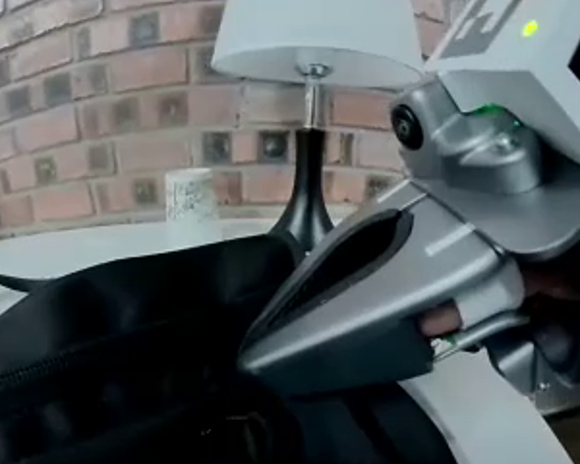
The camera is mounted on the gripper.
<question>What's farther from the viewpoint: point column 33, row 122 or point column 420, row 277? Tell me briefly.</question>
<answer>Point column 33, row 122.</answer>
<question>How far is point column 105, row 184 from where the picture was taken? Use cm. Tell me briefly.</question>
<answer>About 42.9 centimeters.</answer>
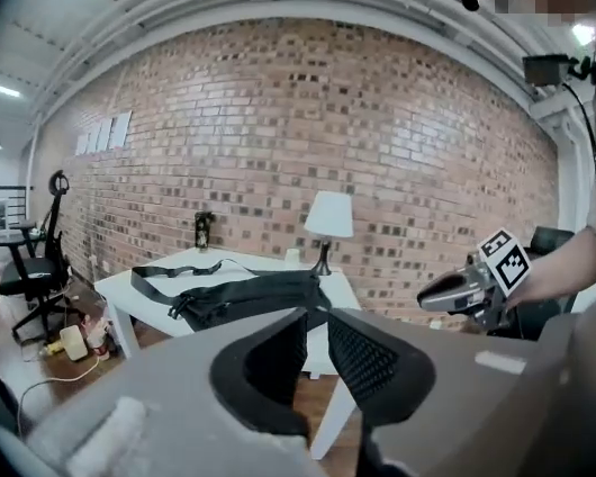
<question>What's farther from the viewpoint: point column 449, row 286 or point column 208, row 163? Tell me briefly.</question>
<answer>Point column 208, row 163.</answer>
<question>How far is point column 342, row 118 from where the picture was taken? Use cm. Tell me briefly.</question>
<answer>About 74.2 centimeters.</answer>
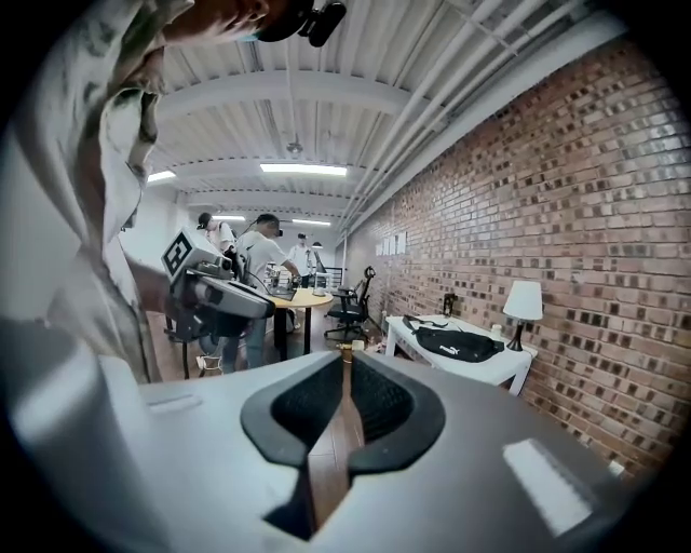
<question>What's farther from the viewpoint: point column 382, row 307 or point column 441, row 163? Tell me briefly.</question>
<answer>Point column 382, row 307.</answer>
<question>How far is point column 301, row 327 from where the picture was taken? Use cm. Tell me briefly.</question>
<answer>About 262.7 centimeters.</answer>
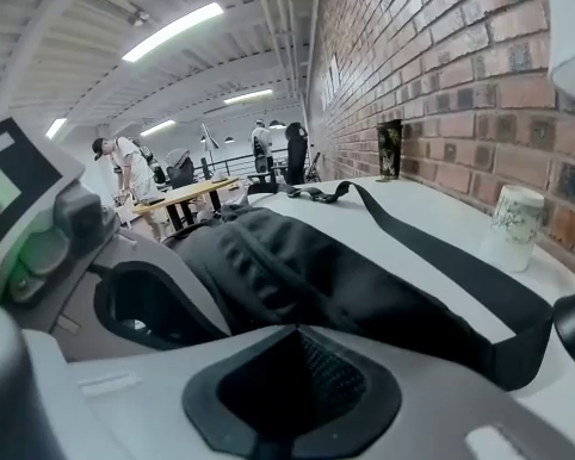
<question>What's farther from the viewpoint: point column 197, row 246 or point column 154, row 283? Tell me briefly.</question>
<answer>Point column 197, row 246.</answer>
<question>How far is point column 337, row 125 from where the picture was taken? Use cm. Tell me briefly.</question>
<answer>About 156.0 centimeters.</answer>
